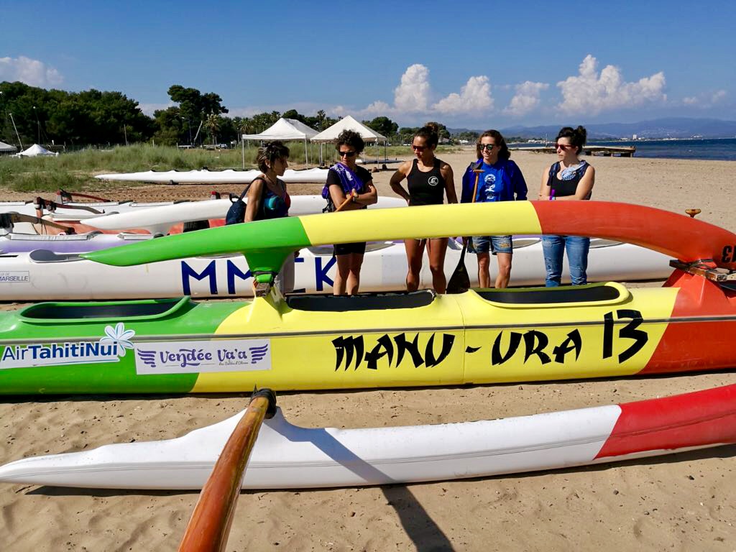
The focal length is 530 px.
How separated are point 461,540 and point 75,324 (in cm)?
254

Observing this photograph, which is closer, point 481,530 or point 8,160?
point 481,530

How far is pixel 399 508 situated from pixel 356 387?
104cm

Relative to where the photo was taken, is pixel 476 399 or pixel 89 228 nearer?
pixel 476 399

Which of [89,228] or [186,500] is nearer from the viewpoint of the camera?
[186,500]

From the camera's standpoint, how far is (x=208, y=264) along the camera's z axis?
5.60m

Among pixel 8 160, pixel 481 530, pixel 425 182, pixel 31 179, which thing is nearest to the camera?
pixel 481 530

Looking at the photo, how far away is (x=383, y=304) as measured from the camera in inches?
140

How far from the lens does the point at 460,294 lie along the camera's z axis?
135 inches

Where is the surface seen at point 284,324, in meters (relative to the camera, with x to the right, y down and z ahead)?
(-0.51, 0.30, 3.21)

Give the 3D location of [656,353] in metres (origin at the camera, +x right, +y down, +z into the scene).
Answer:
(1.85, 0.50, 3.38)

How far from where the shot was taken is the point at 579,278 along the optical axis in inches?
166

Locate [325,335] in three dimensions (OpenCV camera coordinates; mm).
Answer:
(-255, 359, 3193)

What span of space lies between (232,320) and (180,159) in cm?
2415

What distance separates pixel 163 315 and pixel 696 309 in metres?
3.36

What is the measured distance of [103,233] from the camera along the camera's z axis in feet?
21.4

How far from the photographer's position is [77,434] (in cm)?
300

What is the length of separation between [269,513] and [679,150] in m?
72.0

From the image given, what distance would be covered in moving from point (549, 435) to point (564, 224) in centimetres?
129

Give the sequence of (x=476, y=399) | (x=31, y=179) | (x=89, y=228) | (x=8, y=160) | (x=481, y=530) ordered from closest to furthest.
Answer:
(x=481, y=530), (x=476, y=399), (x=89, y=228), (x=31, y=179), (x=8, y=160)

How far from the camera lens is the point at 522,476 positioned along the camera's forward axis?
8.45 feet

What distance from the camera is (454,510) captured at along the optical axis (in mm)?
2355

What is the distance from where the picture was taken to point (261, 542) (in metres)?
2.20
